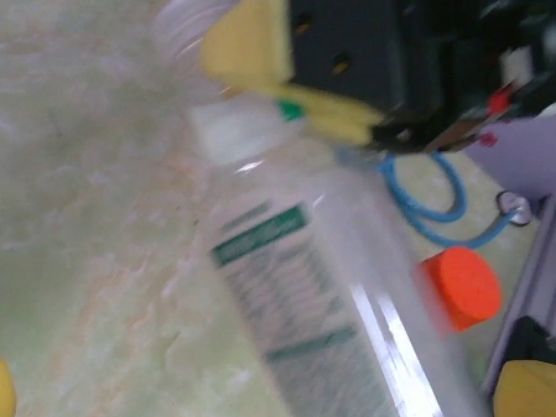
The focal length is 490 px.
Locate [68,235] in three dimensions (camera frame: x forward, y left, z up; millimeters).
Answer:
(330, 146, -19)

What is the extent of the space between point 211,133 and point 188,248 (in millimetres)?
202

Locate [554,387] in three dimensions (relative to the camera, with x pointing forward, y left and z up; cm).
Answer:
(8.0, -4.4, -2.9)

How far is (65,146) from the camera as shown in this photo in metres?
0.363

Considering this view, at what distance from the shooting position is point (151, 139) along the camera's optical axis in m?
0.402

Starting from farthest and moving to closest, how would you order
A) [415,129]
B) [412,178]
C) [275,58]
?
[412,178]
[415,129]
[275,58]

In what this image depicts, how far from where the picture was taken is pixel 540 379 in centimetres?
8.3

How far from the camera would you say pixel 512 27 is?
0.137 meters

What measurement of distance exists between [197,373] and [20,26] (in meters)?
0.323

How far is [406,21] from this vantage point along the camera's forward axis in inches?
5.85

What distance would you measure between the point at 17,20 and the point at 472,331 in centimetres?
49.1

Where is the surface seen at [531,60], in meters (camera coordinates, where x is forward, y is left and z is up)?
(0.135, -0.069, 0.040)

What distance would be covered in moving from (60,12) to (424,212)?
1.287 ft

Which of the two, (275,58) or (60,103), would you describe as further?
(60,103)

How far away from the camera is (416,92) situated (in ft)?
0.491

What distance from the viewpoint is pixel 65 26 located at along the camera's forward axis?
421 mm

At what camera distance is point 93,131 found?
0.380 m

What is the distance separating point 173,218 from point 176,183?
0.033 meters

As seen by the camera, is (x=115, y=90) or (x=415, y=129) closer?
(x=415, y=129)

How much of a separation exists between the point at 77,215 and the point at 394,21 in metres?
0.271

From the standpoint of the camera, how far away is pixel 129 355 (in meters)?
0.310

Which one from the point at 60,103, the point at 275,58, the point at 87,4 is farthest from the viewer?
the point at 87,4

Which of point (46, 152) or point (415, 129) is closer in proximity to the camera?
point (415, 129)
